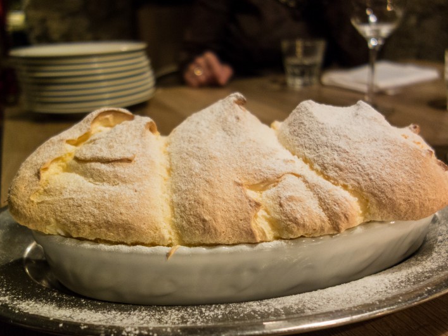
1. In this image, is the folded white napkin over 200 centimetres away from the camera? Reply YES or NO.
NO
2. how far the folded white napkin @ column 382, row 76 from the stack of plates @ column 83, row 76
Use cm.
49.2 centimetres
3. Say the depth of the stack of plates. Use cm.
77.6 centimetres
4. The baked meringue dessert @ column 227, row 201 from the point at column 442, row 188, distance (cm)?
16.2 centimetres
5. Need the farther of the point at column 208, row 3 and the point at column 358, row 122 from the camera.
The point at column 208, row 3
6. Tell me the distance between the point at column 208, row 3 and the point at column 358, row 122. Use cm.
77.5 centimetres
